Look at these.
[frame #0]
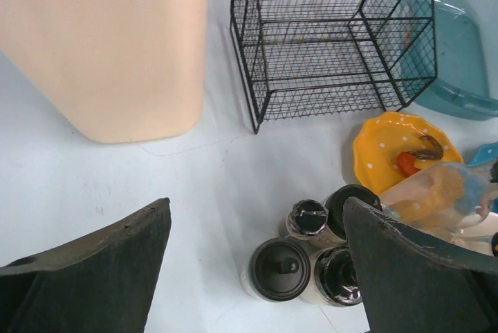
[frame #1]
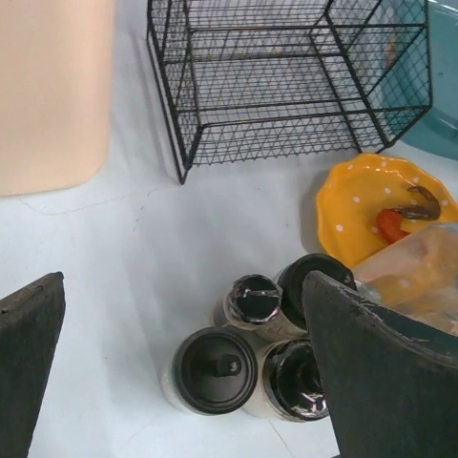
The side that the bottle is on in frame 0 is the right.
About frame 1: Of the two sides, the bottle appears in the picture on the right.
